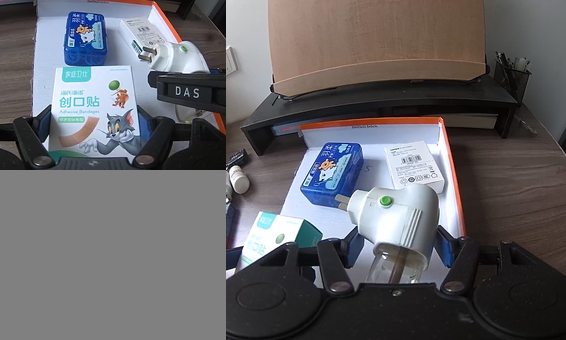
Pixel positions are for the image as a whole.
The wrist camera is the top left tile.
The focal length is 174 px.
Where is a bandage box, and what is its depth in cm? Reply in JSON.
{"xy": [95, 110], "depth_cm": 12.8}
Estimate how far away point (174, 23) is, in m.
0.373
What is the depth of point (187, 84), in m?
0.097
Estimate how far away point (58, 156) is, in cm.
10.8
